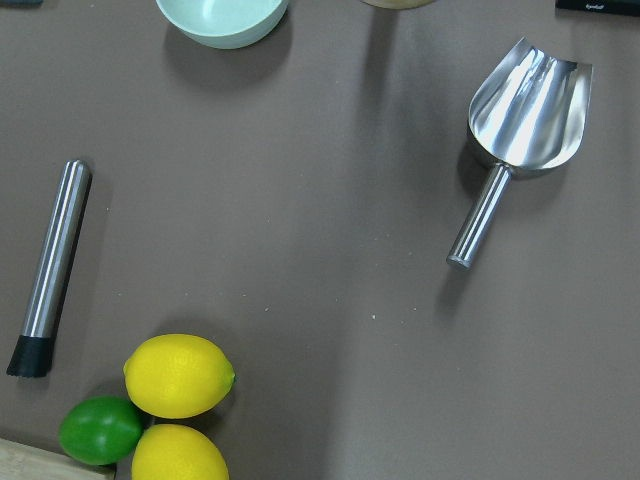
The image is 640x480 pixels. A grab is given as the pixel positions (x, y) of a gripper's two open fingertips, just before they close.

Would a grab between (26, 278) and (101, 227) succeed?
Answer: Yes

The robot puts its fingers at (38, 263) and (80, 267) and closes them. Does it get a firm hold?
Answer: Yes

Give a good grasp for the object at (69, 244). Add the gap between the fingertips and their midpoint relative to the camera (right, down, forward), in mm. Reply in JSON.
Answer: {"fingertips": [[32, 274], [79, 286]], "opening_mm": 51, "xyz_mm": [-253, 40, 441]}

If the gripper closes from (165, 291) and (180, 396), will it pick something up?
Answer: No

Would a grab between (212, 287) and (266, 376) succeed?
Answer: No

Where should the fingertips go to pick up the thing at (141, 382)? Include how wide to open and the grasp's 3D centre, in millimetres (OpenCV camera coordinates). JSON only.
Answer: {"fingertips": [[173, 321], [191, 429]], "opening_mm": 90, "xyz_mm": [-117, 114, 389]}

